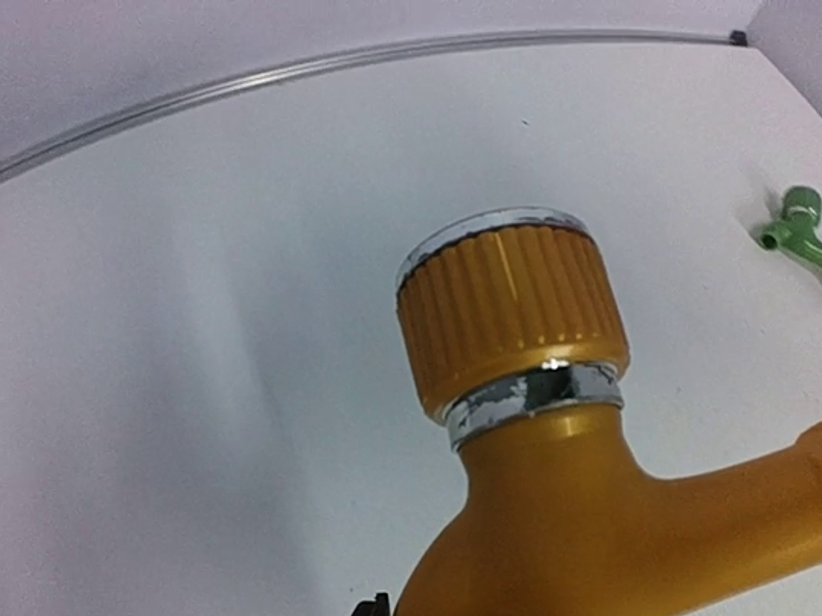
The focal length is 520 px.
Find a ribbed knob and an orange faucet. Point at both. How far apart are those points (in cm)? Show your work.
Ribbed knob: at (506, 294), depth: about 7.7 cm
Orange faucet: at (570, 546), depth: about 6.9 cm
Gap across the image: about 3.7 cm
Depth gap = 7.7 - 6.9 = 0.8 cm
Distance = sqrt(gap across the image^2 + depth gap^2) = sqrt(3.7^2 + 0.8^2) = 3.8 cm
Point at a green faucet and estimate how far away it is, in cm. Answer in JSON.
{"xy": [790, 233], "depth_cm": 35.5}
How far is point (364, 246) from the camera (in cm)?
30.0
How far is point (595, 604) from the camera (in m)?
0.067
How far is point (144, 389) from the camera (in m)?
0.243
